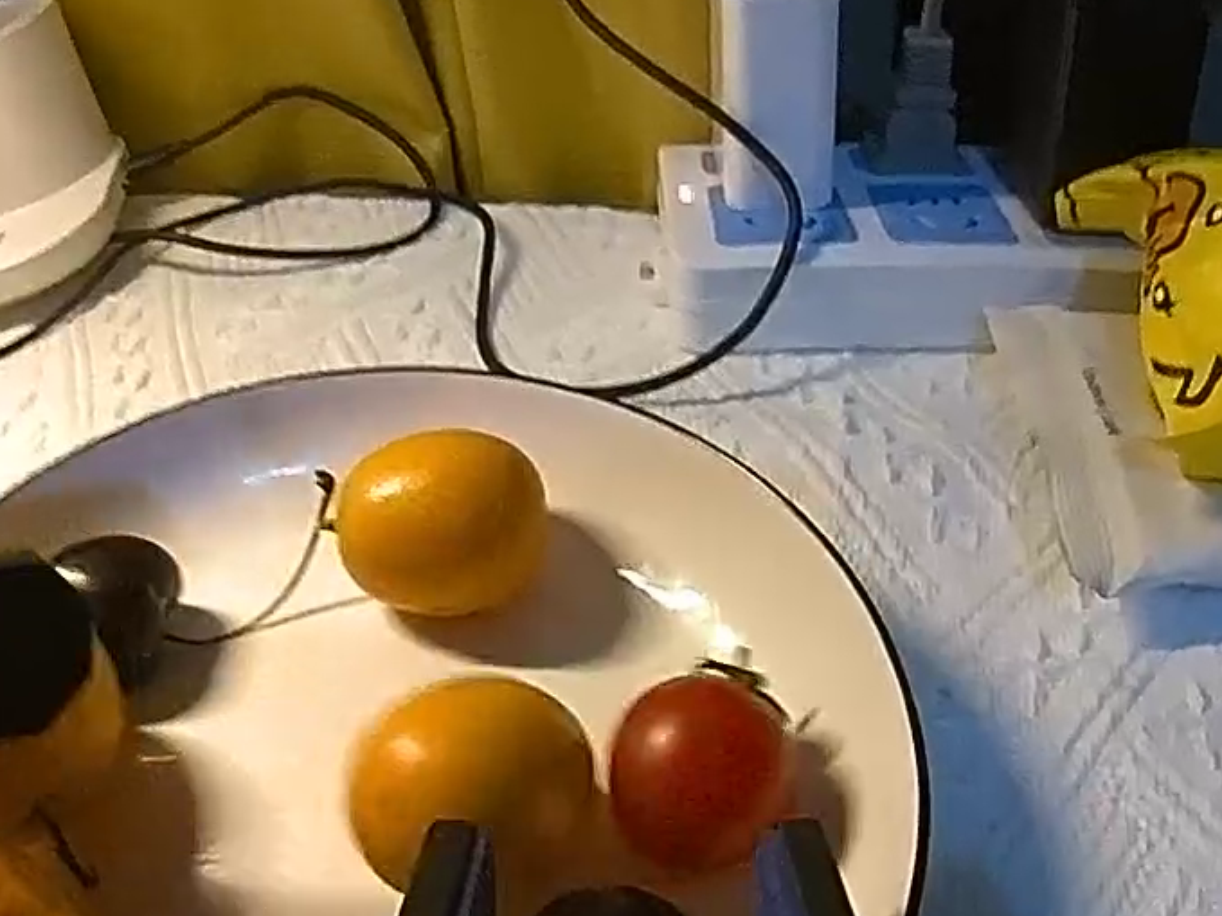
How far away from the viewer does the white plate located at x=233, y=873 sit? Answer: around 0.159 m
How far away from the viewer does the tomato located at x=702, y=744 sit? Answer: around 0.147 m
Give your best guess for how wide the tomato located at x=702, y=744 is. Answer: around 0.025 m
